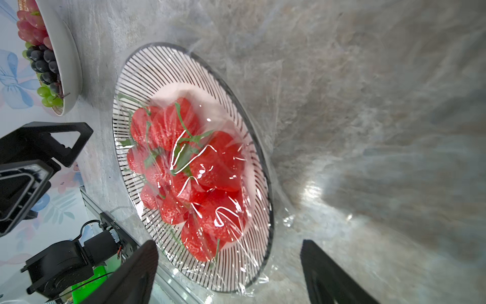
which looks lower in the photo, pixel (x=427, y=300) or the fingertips Pixel (x=427, y=300).
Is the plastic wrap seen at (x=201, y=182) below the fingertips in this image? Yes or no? No.
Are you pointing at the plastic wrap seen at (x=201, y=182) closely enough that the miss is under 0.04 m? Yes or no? Yes.
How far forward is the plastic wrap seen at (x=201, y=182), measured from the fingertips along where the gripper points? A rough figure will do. Approximately 5 cm.
